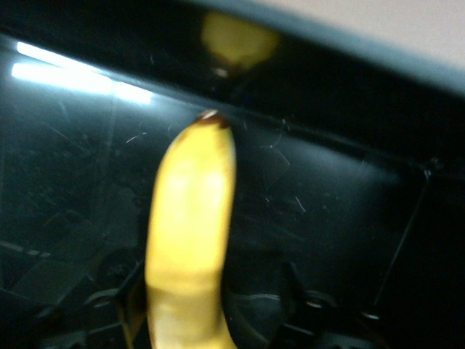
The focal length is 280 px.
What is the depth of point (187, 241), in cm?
13.5
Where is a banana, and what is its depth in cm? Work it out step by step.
Pixel: (190, 219)
Edges: (148, 230), (229, 229)
Size in the image = √((229 − 148)² + (230 − 229)²) = 81 px
Actual size ≈ 3.9 cm
Distance from the camera = focal length × actual size / size in the image = 280 × 3.9 / 81 = 13.5 cm
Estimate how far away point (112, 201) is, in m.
0.157
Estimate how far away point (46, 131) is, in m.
0.152
